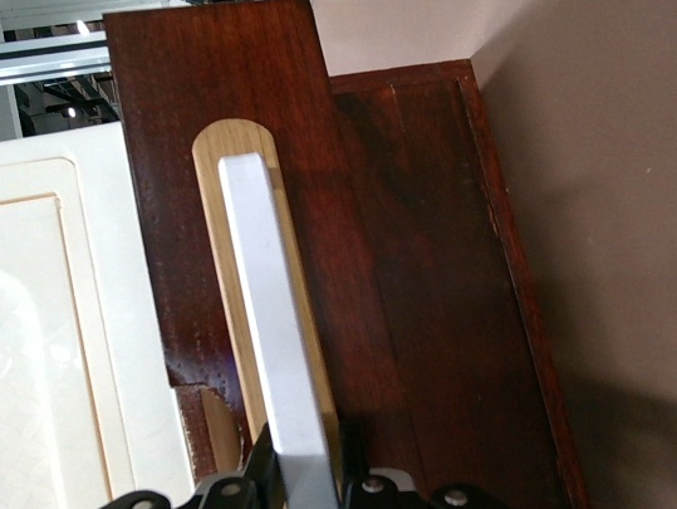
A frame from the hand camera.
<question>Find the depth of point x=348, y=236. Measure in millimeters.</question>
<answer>About 175 millimeters</answer>
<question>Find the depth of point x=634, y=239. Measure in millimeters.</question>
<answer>About 192 millimeters</answer>
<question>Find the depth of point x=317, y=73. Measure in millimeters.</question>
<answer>About 185 millimeters</answer>
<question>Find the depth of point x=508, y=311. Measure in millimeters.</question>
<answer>About 275 millimeters</answer>
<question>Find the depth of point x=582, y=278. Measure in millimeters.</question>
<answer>About 231 millimeters</answer>
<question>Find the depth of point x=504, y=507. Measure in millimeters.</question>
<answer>About 104 millimeters</answer>
